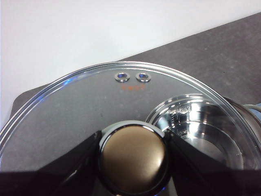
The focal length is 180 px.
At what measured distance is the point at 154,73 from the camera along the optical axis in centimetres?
18.8

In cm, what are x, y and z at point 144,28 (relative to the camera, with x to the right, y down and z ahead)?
(4.5, -29.7, 78.8)

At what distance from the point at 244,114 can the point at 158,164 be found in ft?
1.048

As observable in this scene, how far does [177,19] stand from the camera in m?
0.806

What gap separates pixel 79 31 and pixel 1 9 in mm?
247

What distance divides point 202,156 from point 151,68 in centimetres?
11.5

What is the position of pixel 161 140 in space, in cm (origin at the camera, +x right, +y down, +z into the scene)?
(1.6, 2.5, 11.1)

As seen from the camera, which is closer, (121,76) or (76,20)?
(121,76)

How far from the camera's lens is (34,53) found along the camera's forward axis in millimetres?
709

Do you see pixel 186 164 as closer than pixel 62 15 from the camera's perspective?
Yes

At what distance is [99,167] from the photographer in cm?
10.5

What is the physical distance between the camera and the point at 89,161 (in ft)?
0.322

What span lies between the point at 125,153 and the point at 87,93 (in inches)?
3.46

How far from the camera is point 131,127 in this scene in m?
0.113

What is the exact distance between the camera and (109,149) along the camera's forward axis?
0.106 metres

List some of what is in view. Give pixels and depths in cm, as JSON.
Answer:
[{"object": "lid", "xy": [82, 106], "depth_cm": 16.9}, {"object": "knob", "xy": [134, 158], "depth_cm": 10.3}]

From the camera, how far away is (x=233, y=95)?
0.596 meters
